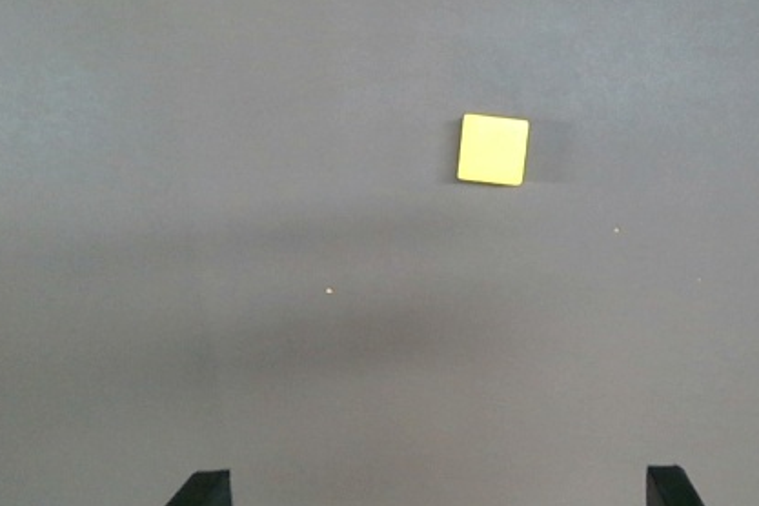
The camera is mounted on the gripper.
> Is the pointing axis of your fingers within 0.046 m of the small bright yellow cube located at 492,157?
no
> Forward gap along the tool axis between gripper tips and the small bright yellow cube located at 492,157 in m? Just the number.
0.386
